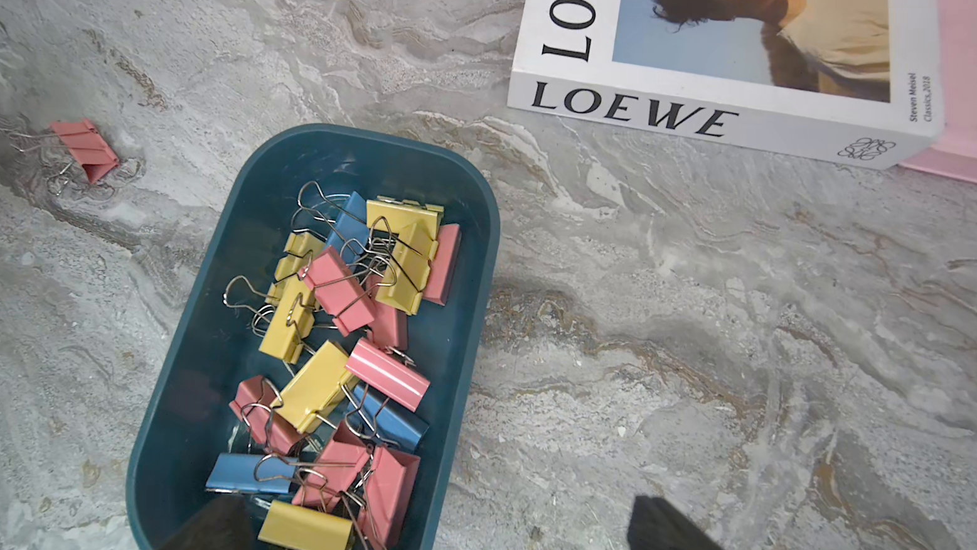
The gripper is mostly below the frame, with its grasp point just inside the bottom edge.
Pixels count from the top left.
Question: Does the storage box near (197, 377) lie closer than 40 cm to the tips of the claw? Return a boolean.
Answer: true

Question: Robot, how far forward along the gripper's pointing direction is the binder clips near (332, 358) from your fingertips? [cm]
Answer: about 15.4 cm

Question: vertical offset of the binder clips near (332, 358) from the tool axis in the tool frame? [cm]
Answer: down 7.2 cm

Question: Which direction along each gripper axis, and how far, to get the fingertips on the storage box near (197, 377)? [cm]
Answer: left 14.8 cm / down 7.4 cm / forward 13.8 cm

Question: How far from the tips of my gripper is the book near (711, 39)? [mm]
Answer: about 339 mm

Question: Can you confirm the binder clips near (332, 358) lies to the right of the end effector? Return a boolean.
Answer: false

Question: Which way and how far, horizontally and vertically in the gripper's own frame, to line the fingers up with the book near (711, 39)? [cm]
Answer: right 18.4 cm / up 9.6 cm

